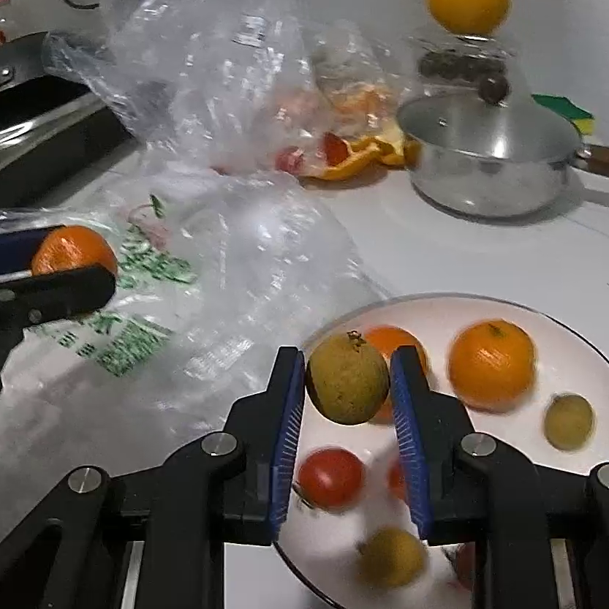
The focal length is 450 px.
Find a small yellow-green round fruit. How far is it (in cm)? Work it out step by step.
Pixel: (346, 377)
Edges: (313, 349), (379, 408)
Size in the image = √((379 − 313)² + (408 − 349)²) = 89 px
True size ≈ 2.4 cm
Distance = focal length × true size ÷ size in the image = 450 × 2.4 ÷ 89 = 12.1 cm
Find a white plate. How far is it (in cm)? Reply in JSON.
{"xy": [317, 542], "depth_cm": 15.1}
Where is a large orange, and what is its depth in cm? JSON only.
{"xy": [492, 354], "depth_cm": 19.2}
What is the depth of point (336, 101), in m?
0.457
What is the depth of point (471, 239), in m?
0.343
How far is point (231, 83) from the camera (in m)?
0.385
